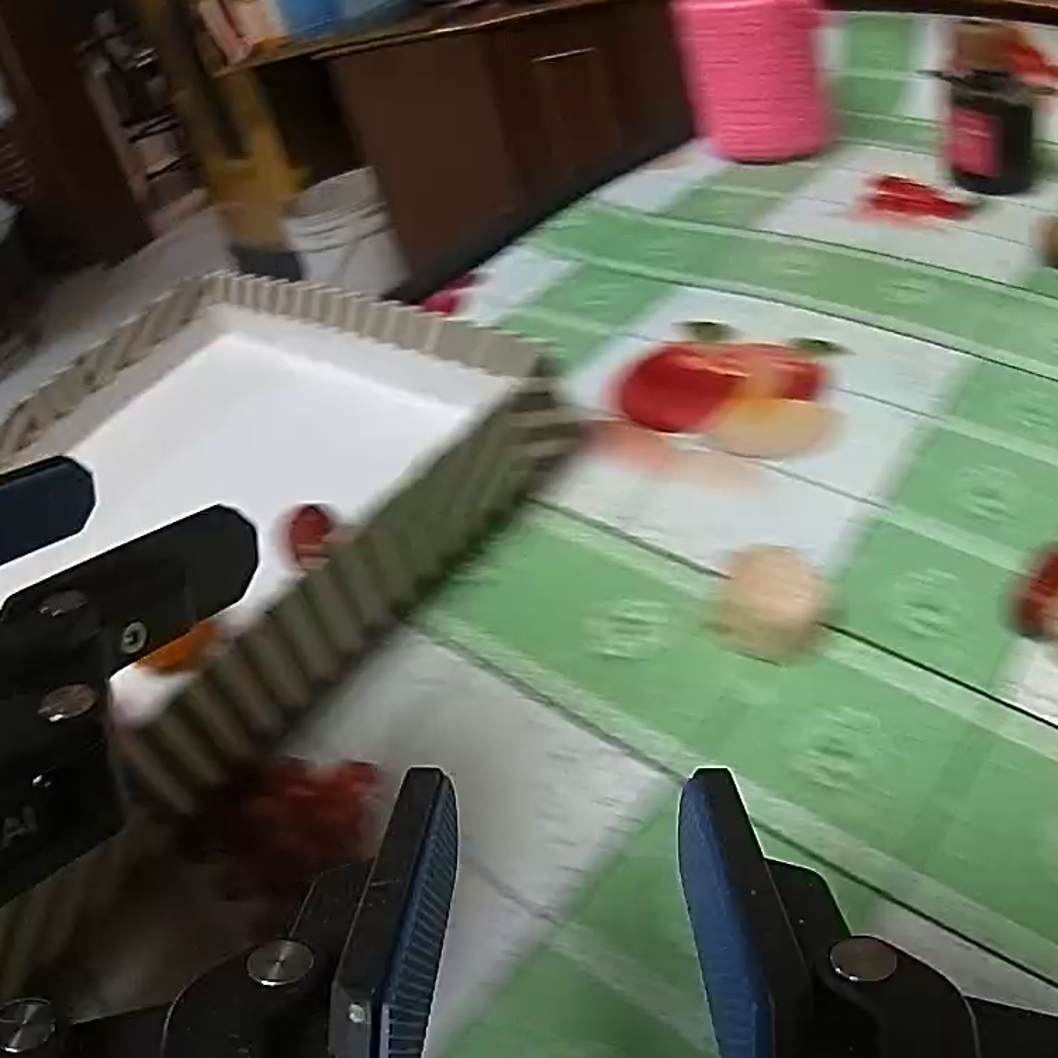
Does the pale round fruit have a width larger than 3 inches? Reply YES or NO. NO
